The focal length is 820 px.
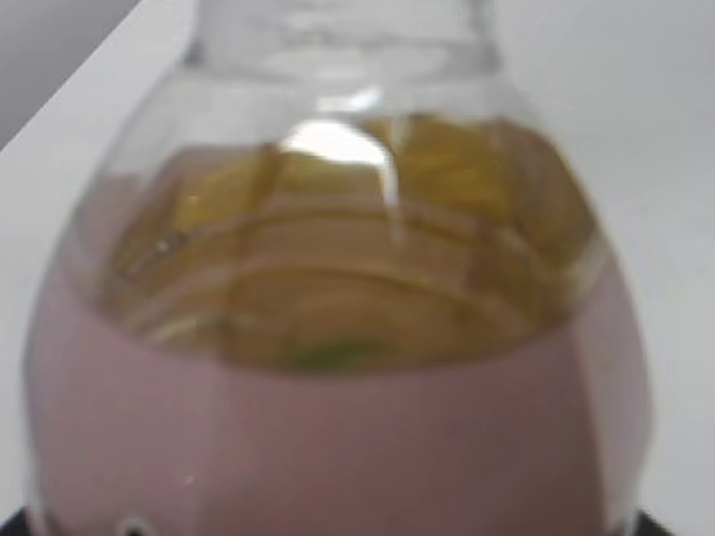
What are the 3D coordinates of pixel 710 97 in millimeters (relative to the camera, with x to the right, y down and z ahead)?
(127, -62, 308)

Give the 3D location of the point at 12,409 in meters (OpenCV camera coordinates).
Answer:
(-0.131, 0.054, 0.308)

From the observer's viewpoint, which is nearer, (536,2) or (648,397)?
(648,397)

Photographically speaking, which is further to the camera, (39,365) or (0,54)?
(0,54)

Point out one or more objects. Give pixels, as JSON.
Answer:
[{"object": "bottle", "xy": [337, 427]}]

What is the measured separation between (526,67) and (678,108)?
0.069 meters

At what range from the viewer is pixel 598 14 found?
0.364 m

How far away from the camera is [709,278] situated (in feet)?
0.842

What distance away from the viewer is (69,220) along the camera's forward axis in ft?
1.272

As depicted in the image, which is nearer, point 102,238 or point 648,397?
point 648,397

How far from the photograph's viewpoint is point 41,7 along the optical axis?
1.792 feet

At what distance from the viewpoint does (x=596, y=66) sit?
0.341 m

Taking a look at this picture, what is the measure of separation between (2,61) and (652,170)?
42.3 cm

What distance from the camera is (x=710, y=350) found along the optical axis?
0.788ft

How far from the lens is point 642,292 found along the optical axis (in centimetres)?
26.0

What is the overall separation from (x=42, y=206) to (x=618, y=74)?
273 millimetres

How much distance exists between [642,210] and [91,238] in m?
0.236

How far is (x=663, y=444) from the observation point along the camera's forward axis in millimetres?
226
